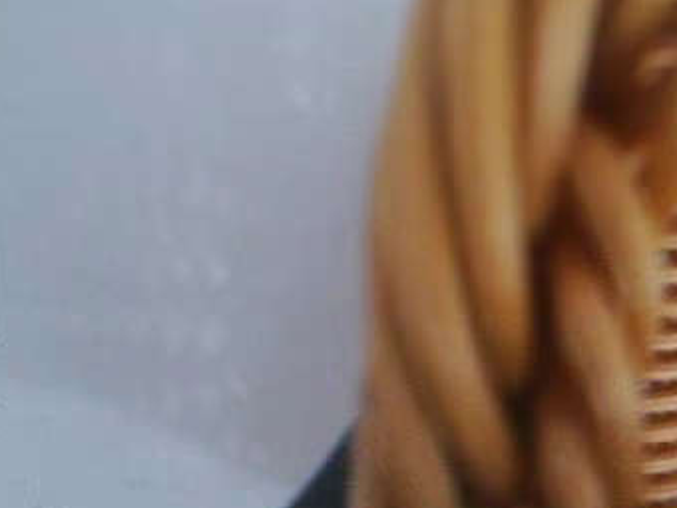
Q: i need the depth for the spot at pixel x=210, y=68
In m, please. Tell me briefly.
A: In camera coordinates, the spot at pixel x=210, y=68 has a depth of 0.154 metres.
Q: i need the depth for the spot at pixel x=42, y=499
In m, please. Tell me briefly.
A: In camera coordinates, the spot at pixel x=42, y=499 has a depth of 0.173 metres.
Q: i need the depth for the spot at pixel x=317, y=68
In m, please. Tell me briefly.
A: In camera coordinates, the spot at pixel x=317, y=68 has a depth of 0.156 metres.
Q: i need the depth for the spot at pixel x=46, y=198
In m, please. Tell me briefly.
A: In camera coordinates, the spot at pixel x=46, y=198 has a depth of 0.157 metres.
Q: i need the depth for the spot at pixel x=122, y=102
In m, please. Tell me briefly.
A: In camera coordinates, the spot at pixel x=122, y=102 has a depth of 0.154 metres.
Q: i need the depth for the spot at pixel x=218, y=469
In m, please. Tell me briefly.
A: In camera coordinates, the spot at pixel x=218, y=469 has a depth of 0.176 metres.
